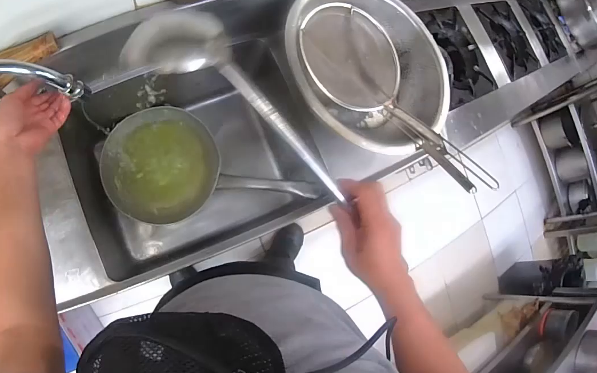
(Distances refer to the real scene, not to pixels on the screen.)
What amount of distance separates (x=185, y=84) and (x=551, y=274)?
6.026ft

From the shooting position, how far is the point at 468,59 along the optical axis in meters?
0.97

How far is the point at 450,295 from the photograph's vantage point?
1.68 metres

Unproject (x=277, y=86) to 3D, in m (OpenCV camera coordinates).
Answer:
(-0.042, -0.214, 0.736)

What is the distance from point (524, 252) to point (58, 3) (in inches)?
97.78

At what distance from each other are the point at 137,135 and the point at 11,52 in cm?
41.6

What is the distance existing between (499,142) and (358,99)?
66.02 inches

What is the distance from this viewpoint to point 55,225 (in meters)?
0.52

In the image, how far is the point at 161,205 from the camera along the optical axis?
2.658ft

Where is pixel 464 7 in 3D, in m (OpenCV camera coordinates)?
(0.594, -0.586, 1.001)

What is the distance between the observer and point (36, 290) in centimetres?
29.3

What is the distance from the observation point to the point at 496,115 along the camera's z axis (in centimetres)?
95.7

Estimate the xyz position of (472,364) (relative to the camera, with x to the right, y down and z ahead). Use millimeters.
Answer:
(766, 751, 1237)

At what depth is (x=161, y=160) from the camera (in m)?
0.80

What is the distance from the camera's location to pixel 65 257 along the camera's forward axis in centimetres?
51.0

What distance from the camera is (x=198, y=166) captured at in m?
0.83
